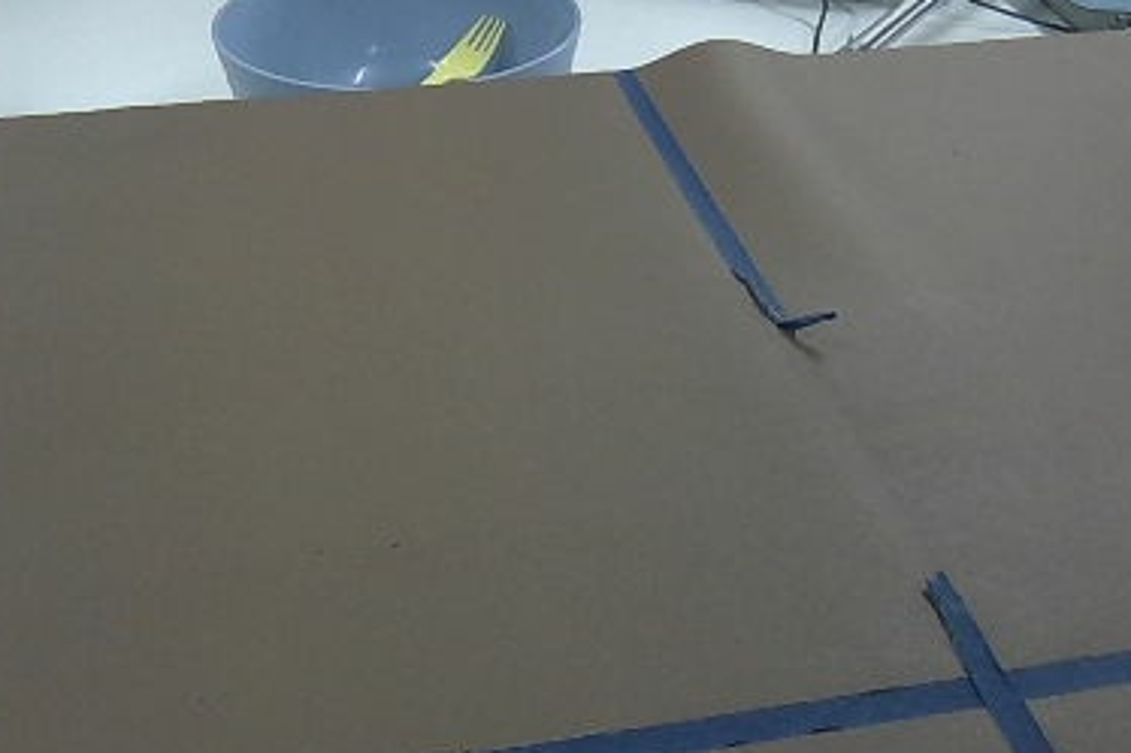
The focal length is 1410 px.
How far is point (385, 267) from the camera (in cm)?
52.6
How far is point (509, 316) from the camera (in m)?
0.50
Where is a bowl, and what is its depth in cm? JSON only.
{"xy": [370, 25], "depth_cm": 81.9}
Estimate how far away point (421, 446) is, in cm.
43.6
